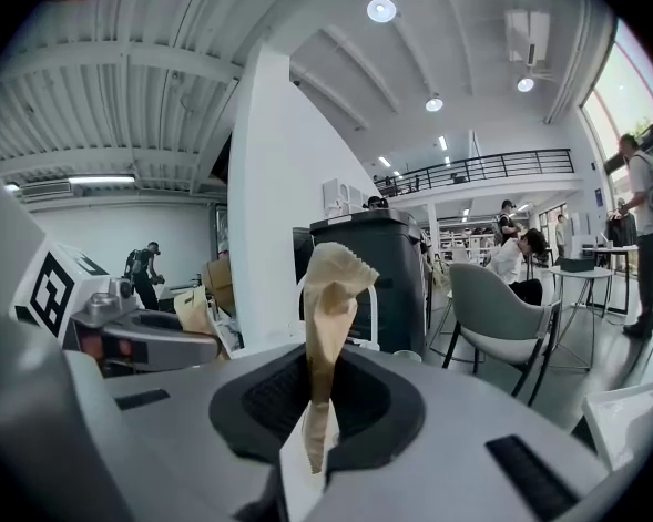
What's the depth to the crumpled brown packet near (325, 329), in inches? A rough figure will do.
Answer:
Roughly 3 inches.
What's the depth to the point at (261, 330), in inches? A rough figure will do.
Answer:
Roughly 26 inches.
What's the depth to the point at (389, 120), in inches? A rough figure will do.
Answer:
Roughly 185 inches.
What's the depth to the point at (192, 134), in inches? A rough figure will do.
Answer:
Roughly 63 inches.
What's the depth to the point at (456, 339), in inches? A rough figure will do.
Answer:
Roughly 30 inches.
